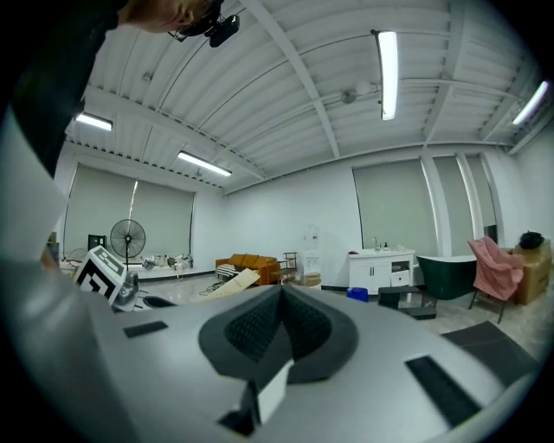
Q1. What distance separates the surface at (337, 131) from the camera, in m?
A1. approximately 2.01 meters

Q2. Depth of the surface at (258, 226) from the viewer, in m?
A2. approximately 3.62 meters

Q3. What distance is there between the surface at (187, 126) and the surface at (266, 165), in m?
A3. approximately 1.97 meters

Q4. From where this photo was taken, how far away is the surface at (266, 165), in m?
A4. approximately 3.20 meters

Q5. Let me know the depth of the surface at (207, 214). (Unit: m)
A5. approximately 4.01 meters

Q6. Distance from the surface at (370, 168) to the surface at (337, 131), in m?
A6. approximately 1.07 meters

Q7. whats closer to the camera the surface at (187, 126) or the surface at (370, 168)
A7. the surface at (187, 126)

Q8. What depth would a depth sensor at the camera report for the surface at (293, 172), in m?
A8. approximately 3.28 meters

